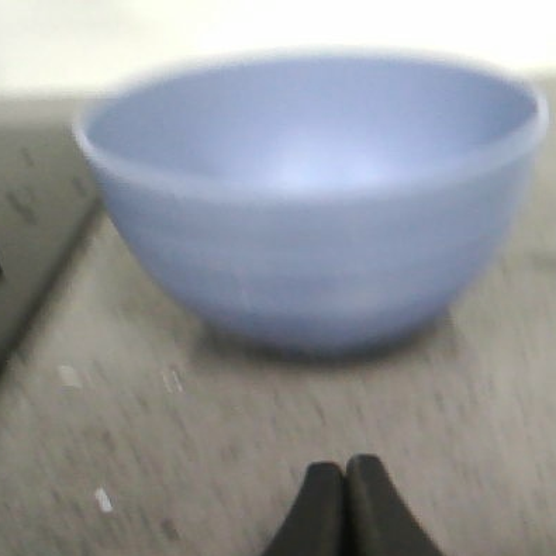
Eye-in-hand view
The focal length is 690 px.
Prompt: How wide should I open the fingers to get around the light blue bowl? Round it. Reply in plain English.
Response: Just about 12 centimetres.

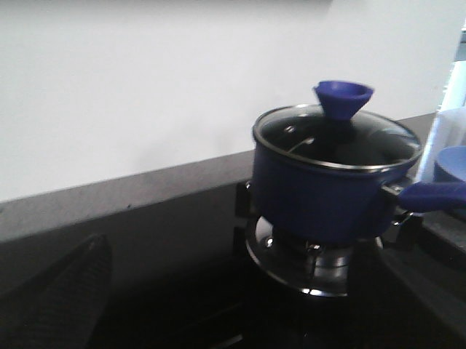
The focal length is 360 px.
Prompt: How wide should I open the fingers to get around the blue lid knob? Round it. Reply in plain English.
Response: Just about 4 centimetres.

